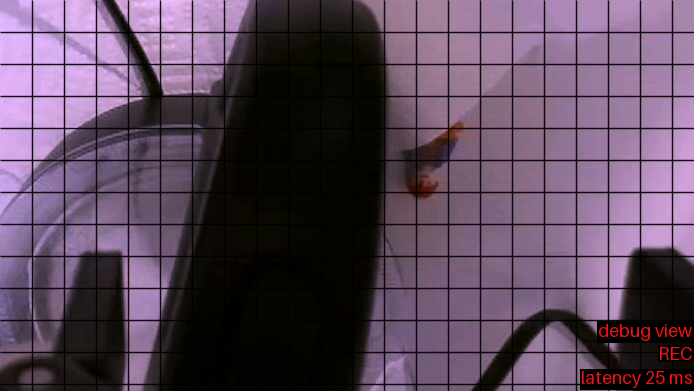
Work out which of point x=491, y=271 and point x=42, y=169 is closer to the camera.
point x=42, y=169
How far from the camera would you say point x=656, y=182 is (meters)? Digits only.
0.386
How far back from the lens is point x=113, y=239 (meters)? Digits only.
0.328
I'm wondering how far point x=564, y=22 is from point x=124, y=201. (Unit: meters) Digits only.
0.168
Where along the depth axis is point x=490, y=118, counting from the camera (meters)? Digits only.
0.367
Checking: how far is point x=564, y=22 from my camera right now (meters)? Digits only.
0.342
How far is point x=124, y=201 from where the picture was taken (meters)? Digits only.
0.323
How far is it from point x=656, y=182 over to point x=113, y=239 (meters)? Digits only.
0.212
